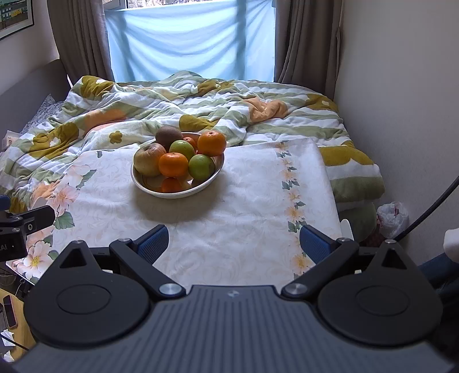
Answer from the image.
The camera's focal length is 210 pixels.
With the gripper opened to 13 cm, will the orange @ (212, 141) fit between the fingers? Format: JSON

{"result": true}

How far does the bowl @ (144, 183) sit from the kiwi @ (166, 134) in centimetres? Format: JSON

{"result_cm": 11.7}

